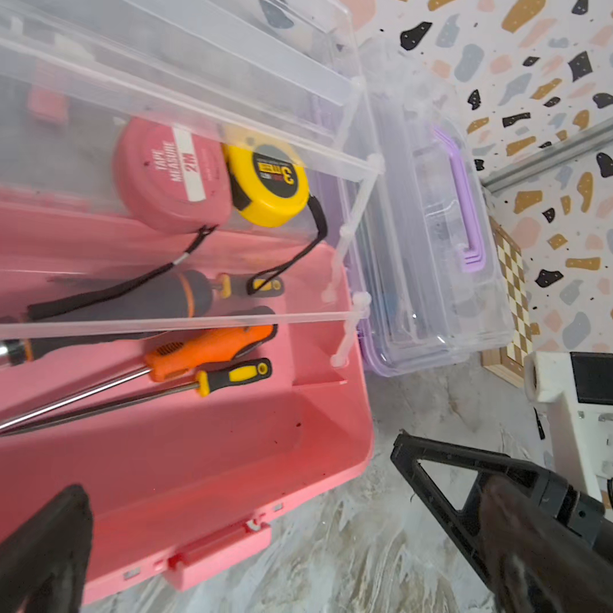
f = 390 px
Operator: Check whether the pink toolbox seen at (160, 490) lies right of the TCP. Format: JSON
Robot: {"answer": false}
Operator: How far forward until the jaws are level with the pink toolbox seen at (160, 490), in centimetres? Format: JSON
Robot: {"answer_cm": 10}
